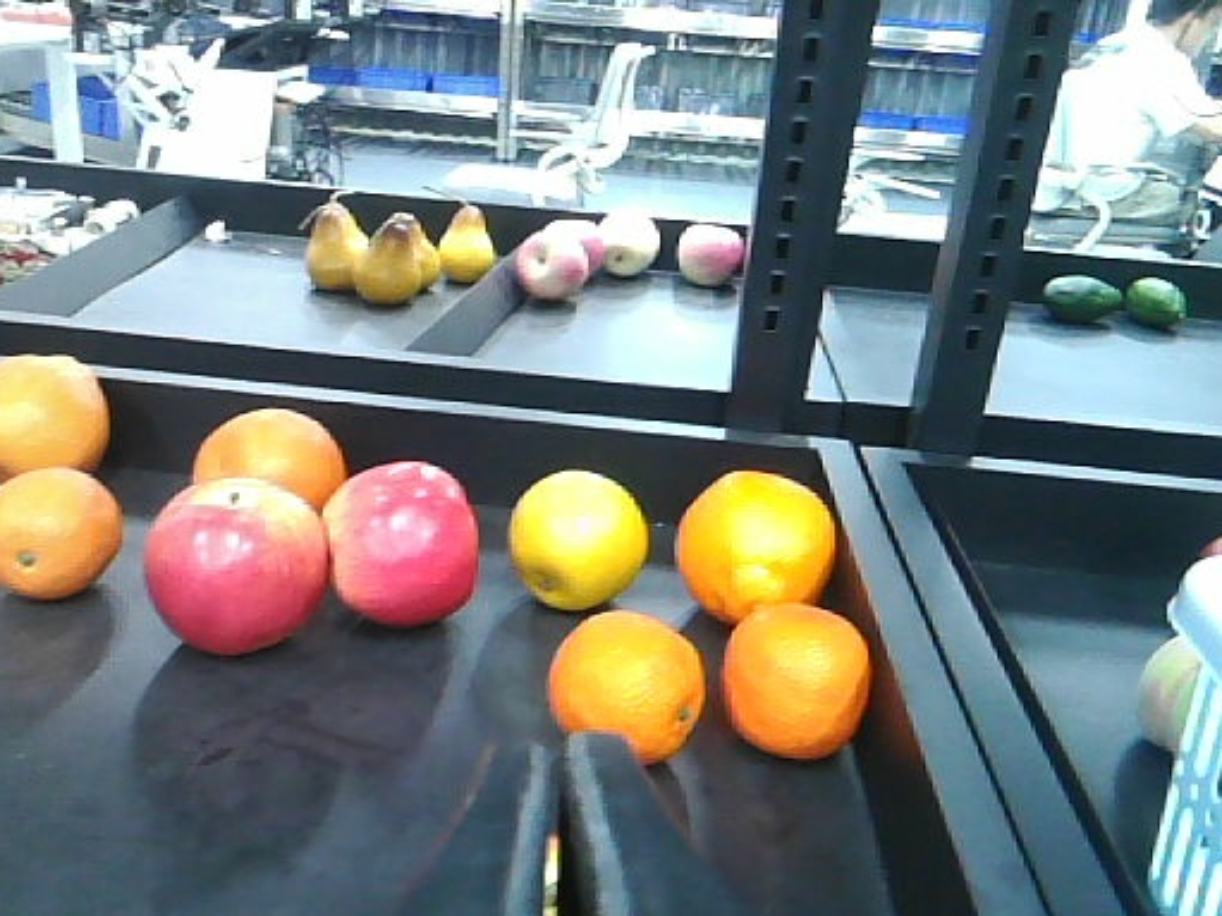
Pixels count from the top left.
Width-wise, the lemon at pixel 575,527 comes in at 8.1 centimeters.
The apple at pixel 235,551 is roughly 9.4 centimeters across.
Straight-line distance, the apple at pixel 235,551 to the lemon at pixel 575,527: 19.2 centimeters.
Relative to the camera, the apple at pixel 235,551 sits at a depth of 60.8 centimeters.
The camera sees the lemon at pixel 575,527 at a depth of 68.5 centimeters.
